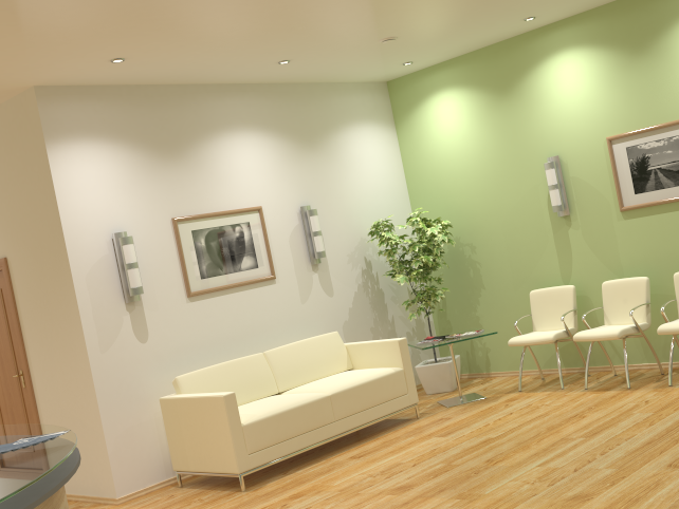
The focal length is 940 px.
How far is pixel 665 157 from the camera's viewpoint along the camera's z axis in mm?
8119

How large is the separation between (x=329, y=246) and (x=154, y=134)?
84.5 inches

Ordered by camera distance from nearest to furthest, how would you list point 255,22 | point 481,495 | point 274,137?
point 481,495, point 255,22, point 274,137

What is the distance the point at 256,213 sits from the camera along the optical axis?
8.82 m

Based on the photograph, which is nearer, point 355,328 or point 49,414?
point 49,414

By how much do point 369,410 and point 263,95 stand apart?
3203mm

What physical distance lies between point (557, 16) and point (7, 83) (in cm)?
475

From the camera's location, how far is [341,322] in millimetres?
9373

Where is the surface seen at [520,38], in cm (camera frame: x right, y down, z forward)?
(176, -210, 901)

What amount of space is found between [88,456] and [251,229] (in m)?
2.45

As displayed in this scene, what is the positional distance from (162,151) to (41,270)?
142 centimetres

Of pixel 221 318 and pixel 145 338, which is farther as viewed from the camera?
pixel 221 318

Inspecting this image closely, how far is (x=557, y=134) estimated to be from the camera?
29.1 ft

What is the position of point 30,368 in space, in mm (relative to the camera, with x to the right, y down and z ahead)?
(-2646, 975, 8217)

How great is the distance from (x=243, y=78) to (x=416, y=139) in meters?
2.26

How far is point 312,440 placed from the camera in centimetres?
755

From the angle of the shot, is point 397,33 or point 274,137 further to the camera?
point 274,137

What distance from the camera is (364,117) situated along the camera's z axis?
9.99 m

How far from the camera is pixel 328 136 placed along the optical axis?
9.59 metres

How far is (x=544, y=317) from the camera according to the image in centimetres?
901

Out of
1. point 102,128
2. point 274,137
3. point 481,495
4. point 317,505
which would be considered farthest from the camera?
point 274,137

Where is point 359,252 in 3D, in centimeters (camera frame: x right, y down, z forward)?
(20, -2, 968)

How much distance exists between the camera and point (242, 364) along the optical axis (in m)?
8.06
